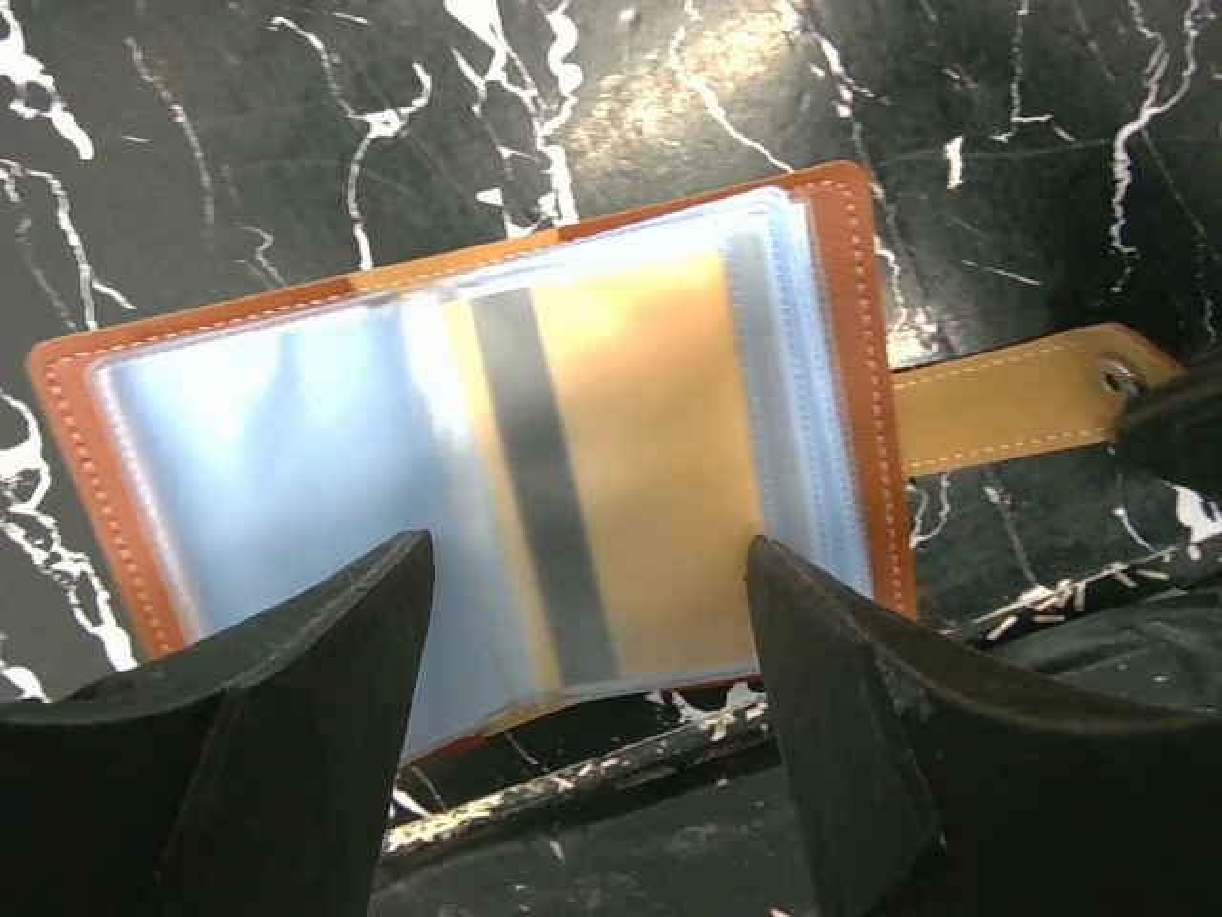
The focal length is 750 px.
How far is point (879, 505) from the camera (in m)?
0.142
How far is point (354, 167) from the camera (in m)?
0.150
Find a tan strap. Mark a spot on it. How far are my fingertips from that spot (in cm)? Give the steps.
Where the fingertips would meet: pixel (587, 556), depth ≈ 14.9 cm
Tan strap: pixel (1028, 400), depth ≈ 14.2 cm
Forward = object depth - fingertip depth = 14.2 - 14.9 = -0.7 cm
Right of the fingertips ≈ 8.4 cm
Down from the fingertips ≈ -3.0 cm
Total distance = √(forward² + right² + down²) = √((-0.7)² + 8.4² + (-3.0)²) = 8.9 cm
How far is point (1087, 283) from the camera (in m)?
0.139
